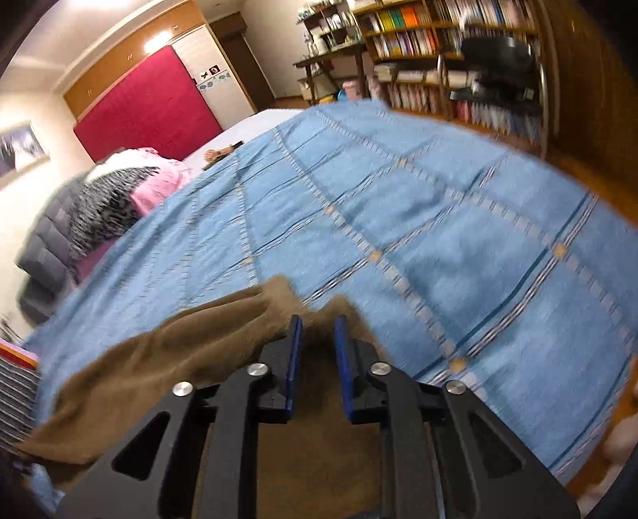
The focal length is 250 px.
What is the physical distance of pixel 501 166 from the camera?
209mm

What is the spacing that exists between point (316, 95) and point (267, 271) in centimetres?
338.4

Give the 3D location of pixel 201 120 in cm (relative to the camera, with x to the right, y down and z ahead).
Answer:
(-158.8, -192.8, 270.3)

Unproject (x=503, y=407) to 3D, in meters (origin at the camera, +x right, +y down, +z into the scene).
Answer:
(0.115, 0.090, 0.098)

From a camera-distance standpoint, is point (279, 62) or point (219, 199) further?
point (279, 62)

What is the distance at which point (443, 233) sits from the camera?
19.9 centimetres

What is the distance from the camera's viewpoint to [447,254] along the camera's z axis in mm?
183

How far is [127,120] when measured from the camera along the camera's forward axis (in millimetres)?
2168

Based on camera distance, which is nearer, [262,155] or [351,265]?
[351,265]

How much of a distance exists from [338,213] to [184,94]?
3.525m

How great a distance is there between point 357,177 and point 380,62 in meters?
2.314

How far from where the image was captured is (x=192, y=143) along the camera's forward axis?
2789 millimetres

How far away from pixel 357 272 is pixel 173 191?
4.598ft

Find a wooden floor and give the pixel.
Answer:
(578, 168)

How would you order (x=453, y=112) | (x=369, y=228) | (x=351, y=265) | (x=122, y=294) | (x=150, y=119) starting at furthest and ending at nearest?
1. (x=150, y=119)
2. (x=453, y=112)
3. (x=122, y=294)
4. (x=369, y=228)
5. (x=351, y=265)

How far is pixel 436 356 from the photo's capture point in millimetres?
143

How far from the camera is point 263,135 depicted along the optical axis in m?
0.594

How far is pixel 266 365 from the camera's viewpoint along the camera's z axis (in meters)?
0.079
